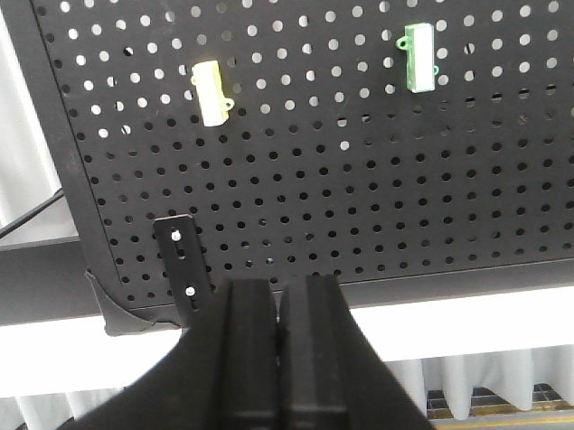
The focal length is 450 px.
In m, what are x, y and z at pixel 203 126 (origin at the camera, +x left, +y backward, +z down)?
(0.056, -0.295, -0.060)

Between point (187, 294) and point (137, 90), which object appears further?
point (187, 294)

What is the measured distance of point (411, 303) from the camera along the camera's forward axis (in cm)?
34.2

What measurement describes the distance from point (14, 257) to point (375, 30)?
334 millimetres

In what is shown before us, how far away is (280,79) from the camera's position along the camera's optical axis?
28.1 centimetres

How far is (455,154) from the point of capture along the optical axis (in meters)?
0.296

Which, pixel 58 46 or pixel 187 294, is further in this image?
pixel 187 294

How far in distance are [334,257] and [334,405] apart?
262 mm

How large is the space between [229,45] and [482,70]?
15.8 centimetres

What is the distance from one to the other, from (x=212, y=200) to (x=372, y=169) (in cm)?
11.4

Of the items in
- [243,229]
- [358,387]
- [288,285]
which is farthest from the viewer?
[243,229]

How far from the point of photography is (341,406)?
6.8cm

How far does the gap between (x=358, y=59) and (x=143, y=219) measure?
0.187 metres

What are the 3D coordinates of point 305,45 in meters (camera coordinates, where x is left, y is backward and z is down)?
(-0.011, -0.277, -0.107)

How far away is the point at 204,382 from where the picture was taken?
0.070 m

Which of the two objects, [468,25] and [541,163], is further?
[541,163]

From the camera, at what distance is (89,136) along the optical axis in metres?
0.302

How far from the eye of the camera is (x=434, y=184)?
305 mm

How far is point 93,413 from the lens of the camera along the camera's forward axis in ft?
0.206

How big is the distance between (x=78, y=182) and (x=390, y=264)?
233mm

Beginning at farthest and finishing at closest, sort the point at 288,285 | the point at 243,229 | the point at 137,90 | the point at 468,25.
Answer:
the point at 243,229
the point at 137,90
the point at 468,25
the point at 288,285

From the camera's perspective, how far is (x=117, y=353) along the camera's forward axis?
1.162ft

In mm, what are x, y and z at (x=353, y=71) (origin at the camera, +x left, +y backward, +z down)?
(-42, -278, -90)
